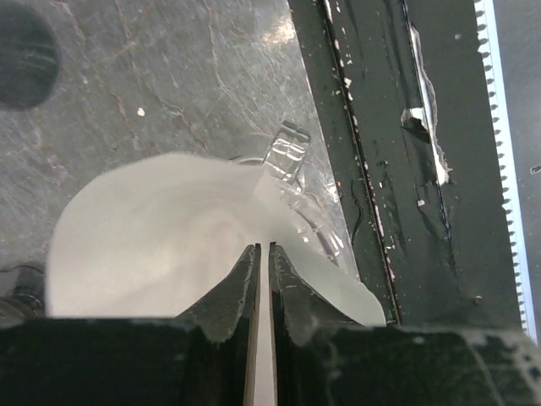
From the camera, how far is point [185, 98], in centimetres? 32.2 centimetres
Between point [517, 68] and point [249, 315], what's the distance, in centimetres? 34.0 centimetres
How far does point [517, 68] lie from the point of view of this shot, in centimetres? 30.4 centimetres
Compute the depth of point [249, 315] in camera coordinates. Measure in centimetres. 7.7 centimetres
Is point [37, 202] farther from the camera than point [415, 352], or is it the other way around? point [37, 202]
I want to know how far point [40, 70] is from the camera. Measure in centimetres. 31.8 centimetres
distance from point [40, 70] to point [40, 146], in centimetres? 6.8 centimetres
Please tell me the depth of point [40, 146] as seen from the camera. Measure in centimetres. 33.8 centimetres
